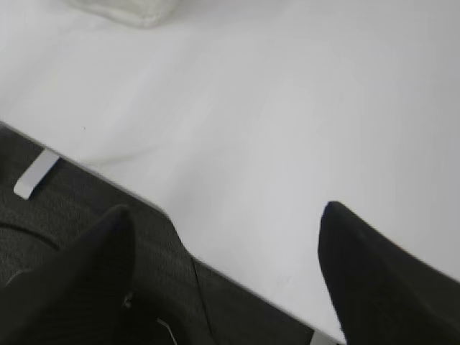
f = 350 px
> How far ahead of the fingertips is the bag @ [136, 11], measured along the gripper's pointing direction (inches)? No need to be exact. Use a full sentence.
To be level with the bag @ [136, 11], the gripper must still advance 15 inches.
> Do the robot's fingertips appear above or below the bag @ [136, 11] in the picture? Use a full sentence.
In the picture, the robot's fingertips are below the bag @ [136, 11].
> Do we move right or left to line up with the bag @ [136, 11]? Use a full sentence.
To reach the bag @ [136, 11], the hand has to go left.
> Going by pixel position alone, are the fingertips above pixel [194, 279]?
Yes.
